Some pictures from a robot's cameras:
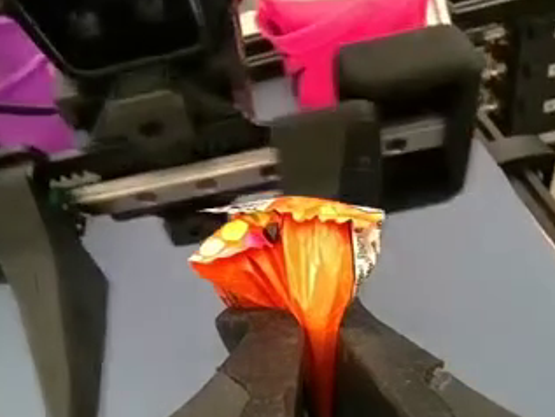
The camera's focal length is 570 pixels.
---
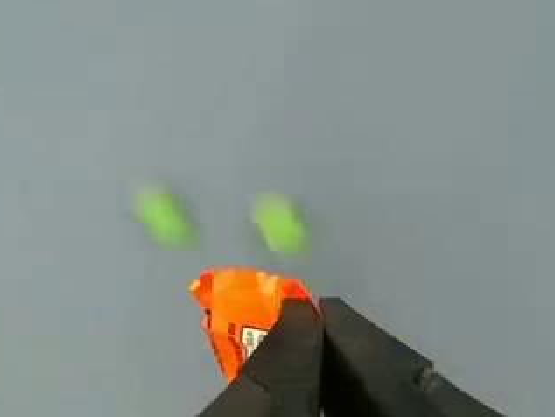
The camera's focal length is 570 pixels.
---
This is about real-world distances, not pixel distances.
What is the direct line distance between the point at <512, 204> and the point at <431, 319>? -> 4.4 centimeters
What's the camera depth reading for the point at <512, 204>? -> 17.9 centimeters
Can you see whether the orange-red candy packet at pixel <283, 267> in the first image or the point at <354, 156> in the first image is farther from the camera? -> The point at <354, 156> in the first image
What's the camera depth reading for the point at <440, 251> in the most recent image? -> 17.9 centimeters
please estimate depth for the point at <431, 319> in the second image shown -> 17.9 centimeters
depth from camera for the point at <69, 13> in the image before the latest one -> 14.2 centimeters
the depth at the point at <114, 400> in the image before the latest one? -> 31.8 centimeters
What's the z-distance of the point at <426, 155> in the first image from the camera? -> 19.4 centimeters
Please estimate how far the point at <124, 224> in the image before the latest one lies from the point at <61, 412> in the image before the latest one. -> 31.4 centimeters
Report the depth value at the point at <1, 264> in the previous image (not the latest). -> 14.9 centimeters
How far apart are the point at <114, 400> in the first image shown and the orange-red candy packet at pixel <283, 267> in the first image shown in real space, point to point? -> 25.8 centimeters
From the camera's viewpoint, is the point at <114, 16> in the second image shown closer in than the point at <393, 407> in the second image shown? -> No
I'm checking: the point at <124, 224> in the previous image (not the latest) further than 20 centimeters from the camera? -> Yes
